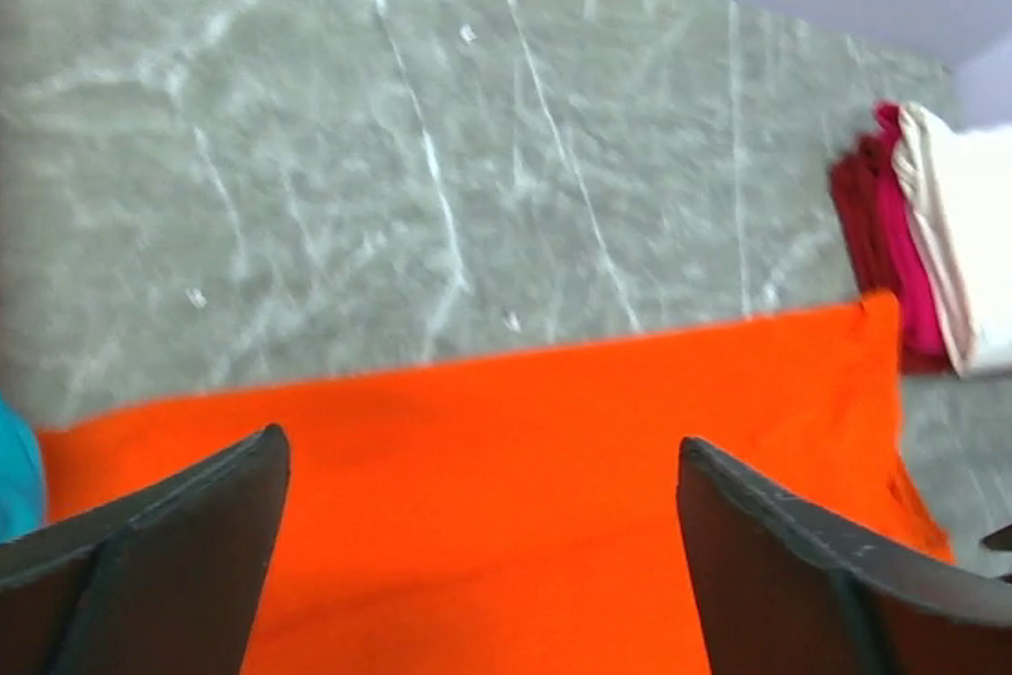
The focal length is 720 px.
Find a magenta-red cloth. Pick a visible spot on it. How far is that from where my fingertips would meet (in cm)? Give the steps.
Where the fingertips would meet: at (479, 450), depth: about 14.9 cm
Magenta-red cloth: at (919, 313), depth: about 58.0 cm
Ahead = object depth - fingertip depth = 58.0 - 14.9 = 43.1 cm
Right of the fingertips: about 34.2 cm
Down from the fingertips: about -6.0 cm
Distance = sqrt(ahead^2 + right^2 + down^2) = sqrt(43.1^2 + 34.2^2 + (-6.0)^2) = 55.3 cm
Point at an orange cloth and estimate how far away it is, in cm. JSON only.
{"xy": [476, 630], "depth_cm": 37.3}
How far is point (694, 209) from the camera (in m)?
0.53
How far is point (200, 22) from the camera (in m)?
0.38
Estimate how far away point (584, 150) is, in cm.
49.5
